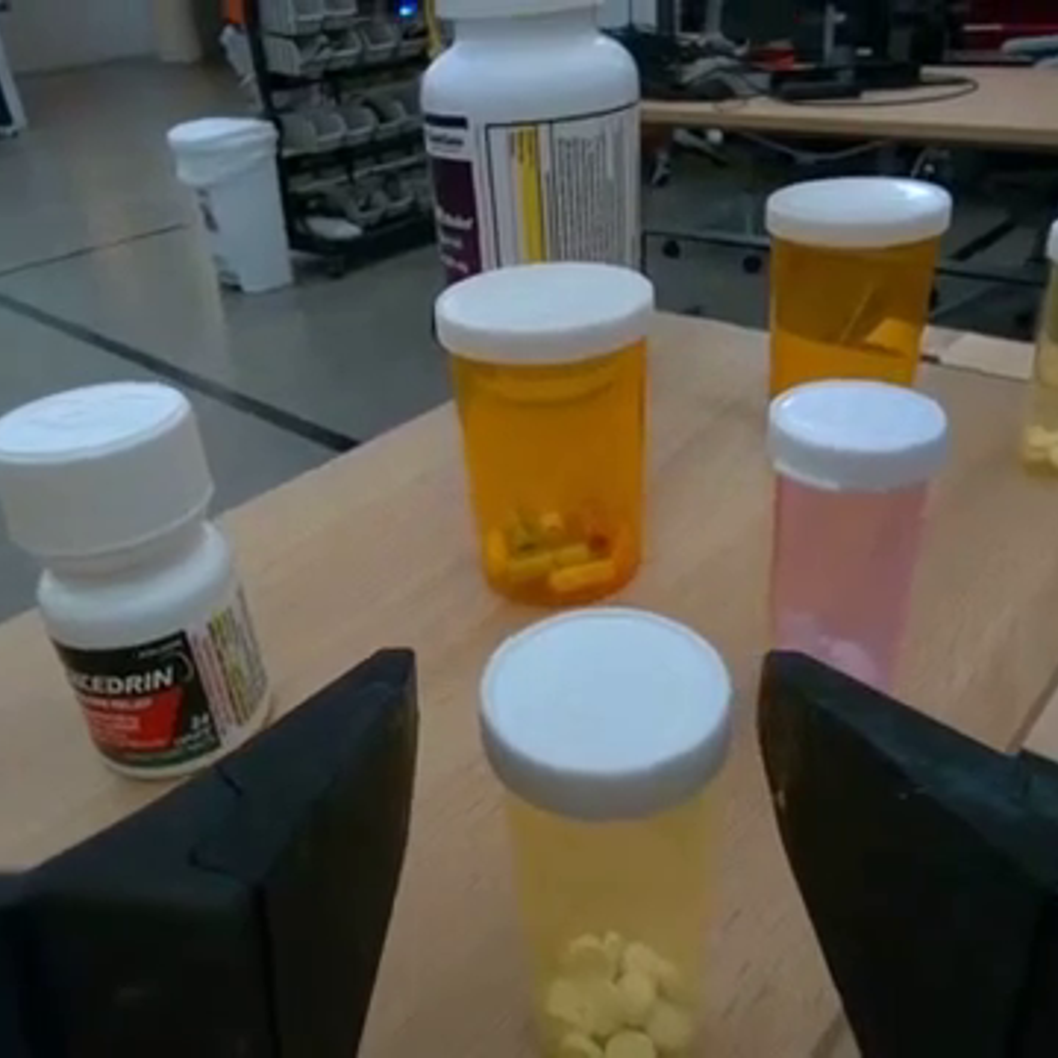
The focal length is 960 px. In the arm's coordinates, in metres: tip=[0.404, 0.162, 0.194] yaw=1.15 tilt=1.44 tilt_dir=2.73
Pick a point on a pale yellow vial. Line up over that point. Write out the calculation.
Pale yellow vial: at (598, 912)
Spot straight below the gripper: (604, 703)
Gap right in the picture ≈ -0.002 m
Gap up in the picture ≈ -0.013 m
Picture right, in the arm's axes = (cos(yaw), sin(yaw)) = (cos(1.15), sin(1.15)) = (0.408, 0.913)
Picture up, in the arm's axes = (-sin(yaw), cos(yaw)) = (-0.913, 0.408)
Move = gap right × picture right + gap up × picture up = -0.002 × (0.408, 0.913) + (-0.013) × (-0.913, 0.408) = (0.011, -0.007) m
New position = tip + move = (0.404, 0.162) + (0.011, -0.007) = (0.415, 0.155) m
Distance to move = √(0.011² + (-0.007)²) = 0.013 m
Lined up already (within 0.02 m)? 0.013 < 0.02, so yes
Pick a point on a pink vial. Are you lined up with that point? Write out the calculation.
Pink vial: at (853, 545)
Spot straight below the gripper: (604, 703)
Gap right in the picture ≈ 0.043 m
Gap up in the picture ≈ 0.044 m
Picture right, in the arm's axes = (cos(yaw), sin(yaw)) = (cos(1.15), sin(1.15)) = (0.408, 0.913)
Picture up, in the arm's axes = (-sin(yaw), cos(yaw)) = (-0.913, 0.408)
Move = gap right × picture right + gap up × picture up = 0.043 × (0.408, 0.913) + 0.044 × (-0.913, 0.408) = (-0.023, 0.057) m
New position = tip + move = (0.404, 0.162) + (-0.023, 0.057) = (0.381, 0.219) m
Distance to move = √((-0.023)² + 0.057²) = 0.061 m
Lined up (within 0.02 m)? 0.061 ≥ 0.02, so no
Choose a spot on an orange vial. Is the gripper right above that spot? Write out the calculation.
Orange vial: at (548, 427)
Spot straight below the gripper: (604, 703)
Gap right in the picture ≈ -0.005 m
Gap up in the picture ≈ 0.093 m
Picture right, in the arm's axes = (cos(yaw), sin(yaw)) = (cos(1.15), sin(1.15)) = (0.408, 0.913)
Picture up, in the arm's axes = (-sin(yaw), cos(yaw)) = (-0.913, 0.408)
Move = gap right × picture right + gap up × picture up = -0.005 × (0.408, 0.913) + 0.093 × (-0.913, 0.408) = (-0.087, 0.033) m
New position = tip + move = (0.404, 0.162) + (-0.087, 0.033) = (0.317, 0.195) m
Distance to move = √((-0.087)² + 0.033²) = 0.093 m
Lined up (within 0.02 m)? 0.093 ≥ 0.02, so no
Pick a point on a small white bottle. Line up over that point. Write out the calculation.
Small white bottle: at (130, 574)
Spot straight below the gripper: (604, 703)
Gap right in the picture ≈ -0.075 m
Gap up in the picture ≈ 0.048 m
Picture right, in the arm's axes = (cos(yaw), sin(yaw)) = (cos(1.15), sin(1.15)) = (0.408, 0.913)
Picture up, in the arm's axes = (-sin(yaw), cos(yaw)) = (-0.913, 0.408)
Move = gap right × picture right + gap up × picture up = -0.075 × (0.408, 0.913) + 0.048 × (-0.913, 0.408) = (-0.074, -0.049) m
New position = tip + move = (0.404, 0.162) + (-0.074, -0.049) = (0.330, 0.113) m
Distance to move = √((-0.074)² + (-0.049)²) = 0.089 m
Lined up already (within 0.02 m)? 0.089 ≥ 0.02, so no
